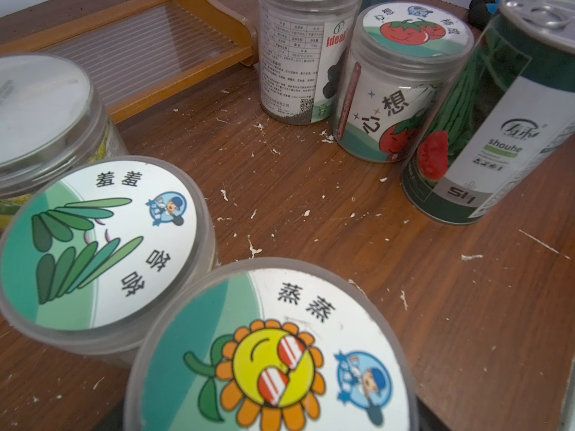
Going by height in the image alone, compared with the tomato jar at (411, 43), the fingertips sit lower.
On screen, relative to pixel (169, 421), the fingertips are higher.
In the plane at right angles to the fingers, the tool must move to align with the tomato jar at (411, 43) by 10 cm to the right and 12 cm up.
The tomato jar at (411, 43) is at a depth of 19 cm.
